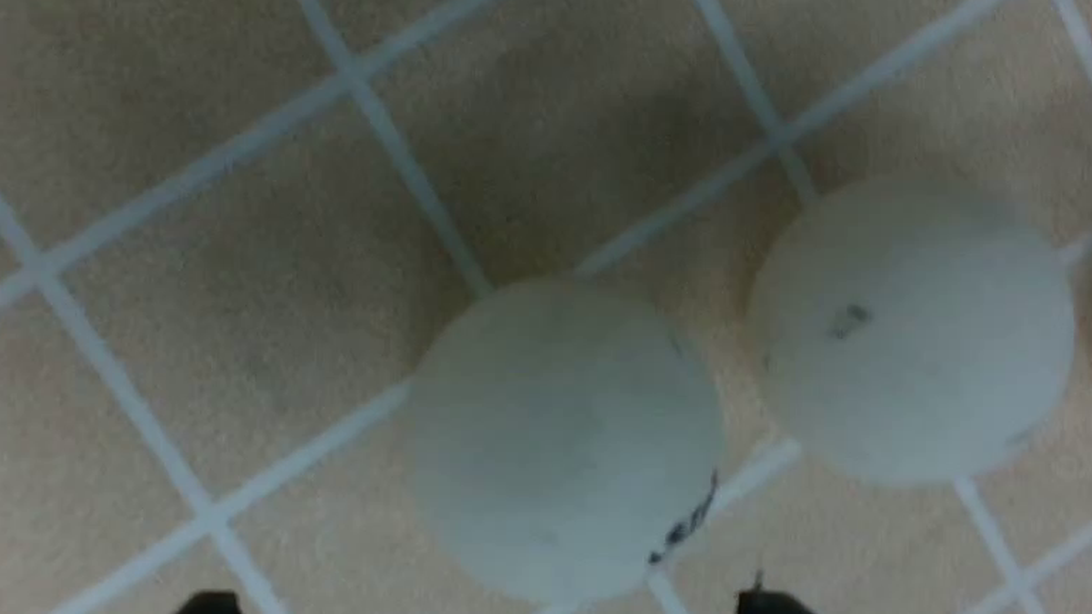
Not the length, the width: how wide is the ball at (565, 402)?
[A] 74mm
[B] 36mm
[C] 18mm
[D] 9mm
B
